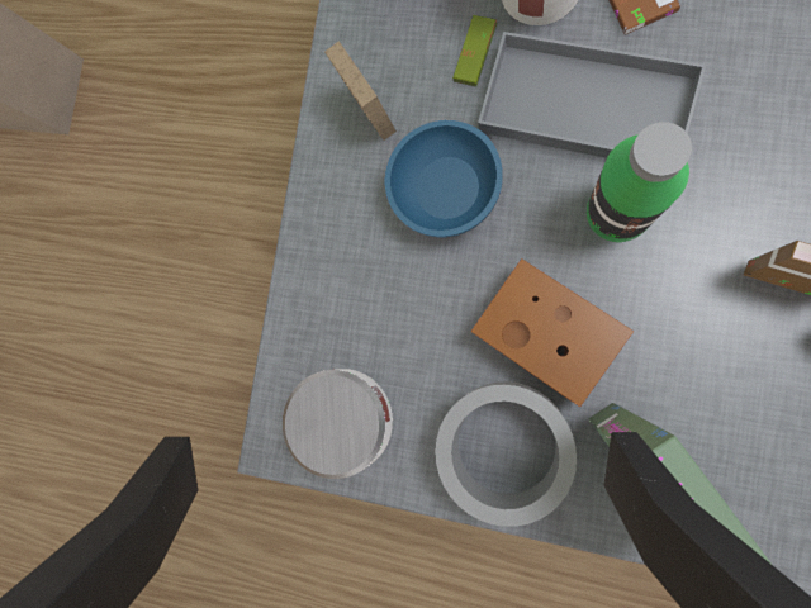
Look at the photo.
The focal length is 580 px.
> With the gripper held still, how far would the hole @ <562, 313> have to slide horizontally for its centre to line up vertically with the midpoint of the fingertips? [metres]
0.08 m
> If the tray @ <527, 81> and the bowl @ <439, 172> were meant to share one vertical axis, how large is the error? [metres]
0.13 m
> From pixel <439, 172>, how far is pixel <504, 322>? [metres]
0.14 m
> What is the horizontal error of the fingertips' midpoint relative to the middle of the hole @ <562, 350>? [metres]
0.06 m
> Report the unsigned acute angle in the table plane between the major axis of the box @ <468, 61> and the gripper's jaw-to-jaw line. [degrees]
71°
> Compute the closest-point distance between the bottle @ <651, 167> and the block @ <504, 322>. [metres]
0.05 m
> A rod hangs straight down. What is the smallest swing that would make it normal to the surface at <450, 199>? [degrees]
0°
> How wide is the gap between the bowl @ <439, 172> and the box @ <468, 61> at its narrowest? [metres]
0.05 m
